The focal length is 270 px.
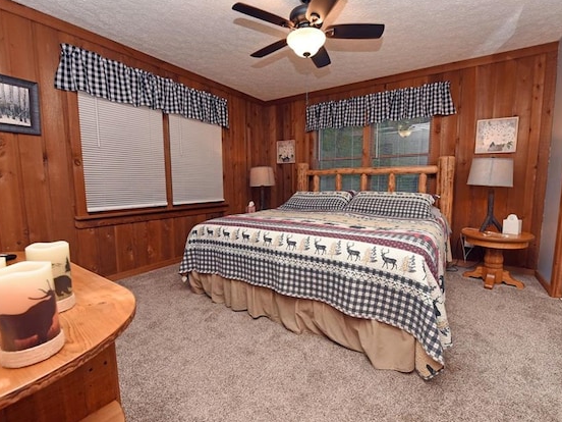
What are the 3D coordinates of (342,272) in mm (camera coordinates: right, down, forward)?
(389, 384, 1695)

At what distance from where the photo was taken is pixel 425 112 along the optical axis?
325 centimetres

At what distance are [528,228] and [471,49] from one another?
2018 mm

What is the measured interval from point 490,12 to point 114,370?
3.40 m

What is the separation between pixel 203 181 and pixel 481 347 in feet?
11.1

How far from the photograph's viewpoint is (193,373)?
156 centimetres

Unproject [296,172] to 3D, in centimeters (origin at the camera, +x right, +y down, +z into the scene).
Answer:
(27, -61, 442)

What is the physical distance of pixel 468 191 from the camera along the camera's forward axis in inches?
123

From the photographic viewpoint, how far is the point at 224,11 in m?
2.27

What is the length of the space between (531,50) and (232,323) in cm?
392

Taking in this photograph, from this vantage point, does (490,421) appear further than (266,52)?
No

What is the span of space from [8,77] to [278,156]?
3150 millimetres

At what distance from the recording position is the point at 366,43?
2720 millimetres

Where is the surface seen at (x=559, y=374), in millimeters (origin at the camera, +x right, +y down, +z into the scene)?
(1508, 883, 1403)

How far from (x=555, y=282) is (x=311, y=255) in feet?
7.47

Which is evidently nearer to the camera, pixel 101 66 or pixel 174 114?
pixel 101 66

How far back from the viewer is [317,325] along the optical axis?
187 cm

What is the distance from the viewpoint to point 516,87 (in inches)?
111

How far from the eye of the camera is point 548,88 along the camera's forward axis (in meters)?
2.69

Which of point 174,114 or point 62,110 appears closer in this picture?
point 62,110

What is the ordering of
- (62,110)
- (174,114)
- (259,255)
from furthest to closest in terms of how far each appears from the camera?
(174,114), (62,110), (259,255)

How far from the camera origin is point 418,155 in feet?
11.2

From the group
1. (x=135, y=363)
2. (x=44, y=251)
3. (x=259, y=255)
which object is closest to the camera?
(x=44, y=251)
